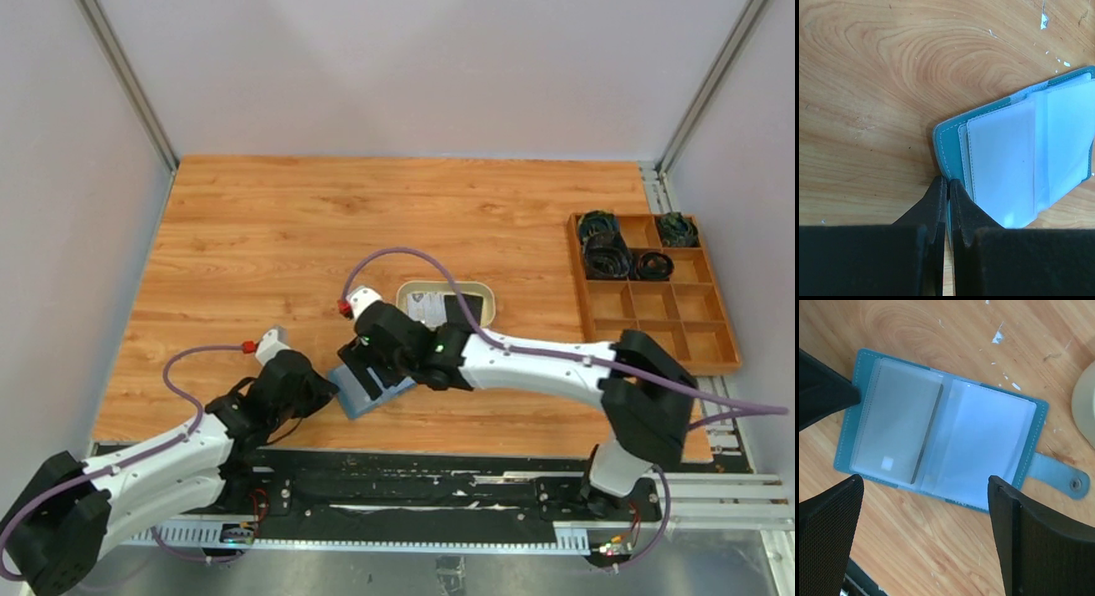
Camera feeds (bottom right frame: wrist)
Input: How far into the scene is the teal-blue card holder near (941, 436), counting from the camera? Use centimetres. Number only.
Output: 22.1
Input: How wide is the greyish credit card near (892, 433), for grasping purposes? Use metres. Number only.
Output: 0.057
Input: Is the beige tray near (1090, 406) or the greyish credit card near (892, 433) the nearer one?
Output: beige tray
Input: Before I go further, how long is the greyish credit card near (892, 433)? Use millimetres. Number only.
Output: 96
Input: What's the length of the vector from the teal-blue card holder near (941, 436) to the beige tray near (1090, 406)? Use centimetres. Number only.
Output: 11.0
